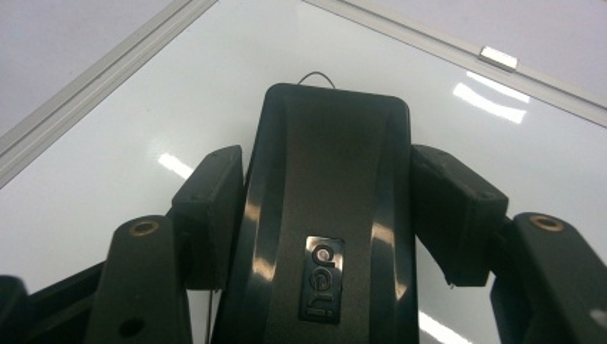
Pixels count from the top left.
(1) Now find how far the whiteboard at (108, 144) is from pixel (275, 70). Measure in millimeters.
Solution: 81 millimeters
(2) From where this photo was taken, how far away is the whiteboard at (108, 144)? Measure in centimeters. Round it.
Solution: 13 centimeters
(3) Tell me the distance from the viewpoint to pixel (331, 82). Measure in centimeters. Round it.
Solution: 15 centimeters
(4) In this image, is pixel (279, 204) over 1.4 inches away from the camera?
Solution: yes
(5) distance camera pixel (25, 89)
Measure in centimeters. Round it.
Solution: 15 centimeters
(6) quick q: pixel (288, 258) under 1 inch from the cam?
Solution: no
